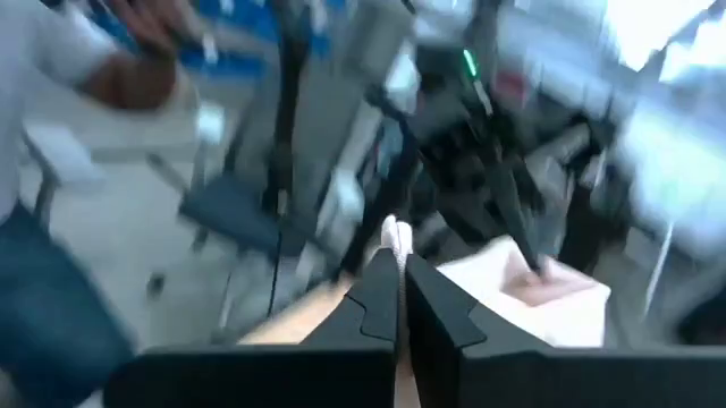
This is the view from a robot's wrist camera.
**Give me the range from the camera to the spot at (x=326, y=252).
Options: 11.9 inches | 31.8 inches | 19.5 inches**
31.8 inches

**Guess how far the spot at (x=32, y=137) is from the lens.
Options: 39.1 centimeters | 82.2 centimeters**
82.2 centimeters

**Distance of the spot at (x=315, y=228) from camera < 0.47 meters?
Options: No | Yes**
No

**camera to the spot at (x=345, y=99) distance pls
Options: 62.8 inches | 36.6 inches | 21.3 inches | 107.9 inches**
62.8 inches

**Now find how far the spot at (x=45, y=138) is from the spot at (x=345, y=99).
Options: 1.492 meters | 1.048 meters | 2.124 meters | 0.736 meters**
1.048 meters

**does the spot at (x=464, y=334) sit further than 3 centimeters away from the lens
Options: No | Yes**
Yes

